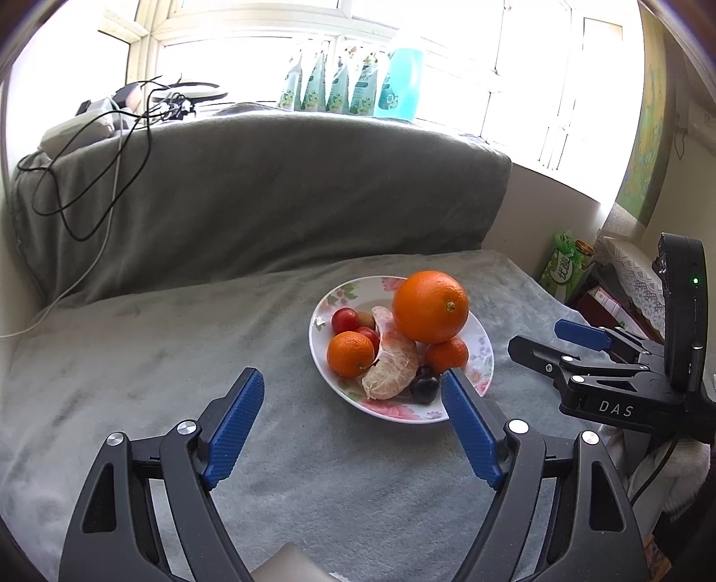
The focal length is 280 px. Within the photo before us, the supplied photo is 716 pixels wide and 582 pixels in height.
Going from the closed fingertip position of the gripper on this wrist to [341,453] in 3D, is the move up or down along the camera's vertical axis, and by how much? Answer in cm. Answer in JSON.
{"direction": "down", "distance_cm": 8.4}

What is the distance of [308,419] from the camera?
20.6 cm

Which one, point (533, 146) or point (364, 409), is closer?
point (364, 409)

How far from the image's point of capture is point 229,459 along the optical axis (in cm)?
7.1

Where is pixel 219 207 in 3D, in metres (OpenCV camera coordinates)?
(-0.160, -0.109, 0.292)

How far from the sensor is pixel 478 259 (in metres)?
0.453

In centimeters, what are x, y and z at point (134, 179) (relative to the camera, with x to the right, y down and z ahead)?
(-23.1, -12.5, 20.3)

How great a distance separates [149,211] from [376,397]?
0.321 m

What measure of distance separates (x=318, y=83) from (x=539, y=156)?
171.5cm

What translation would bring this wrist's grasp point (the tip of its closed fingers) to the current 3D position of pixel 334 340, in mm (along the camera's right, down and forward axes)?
(-13, -2, 78)

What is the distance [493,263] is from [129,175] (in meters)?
0.567

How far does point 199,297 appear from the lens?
11.36 inches

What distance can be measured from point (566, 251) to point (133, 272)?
0.962 m

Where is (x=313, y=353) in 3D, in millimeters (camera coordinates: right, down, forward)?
(-31, 45, 221)

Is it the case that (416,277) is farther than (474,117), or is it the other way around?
(474,117)

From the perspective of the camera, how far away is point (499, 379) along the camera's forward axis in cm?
25.4

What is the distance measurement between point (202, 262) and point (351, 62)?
63.6 centimetres

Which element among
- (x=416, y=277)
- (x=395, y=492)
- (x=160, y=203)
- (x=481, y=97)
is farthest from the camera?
(x=481, y=97)

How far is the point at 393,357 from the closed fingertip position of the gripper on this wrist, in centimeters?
10.1

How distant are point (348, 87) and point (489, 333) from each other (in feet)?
2.254

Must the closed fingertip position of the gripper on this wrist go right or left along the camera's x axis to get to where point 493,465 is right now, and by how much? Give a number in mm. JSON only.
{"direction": "right", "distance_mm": 42}

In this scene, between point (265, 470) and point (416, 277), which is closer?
point (265, 470)

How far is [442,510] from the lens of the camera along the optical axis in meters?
0.150

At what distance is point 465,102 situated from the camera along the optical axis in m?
1.060

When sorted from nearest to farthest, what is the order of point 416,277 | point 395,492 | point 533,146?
point 395,492 < point 416,277 < point 533,146

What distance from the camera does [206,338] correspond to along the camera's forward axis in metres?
0.249

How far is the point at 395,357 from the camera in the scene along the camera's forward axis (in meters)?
0.225
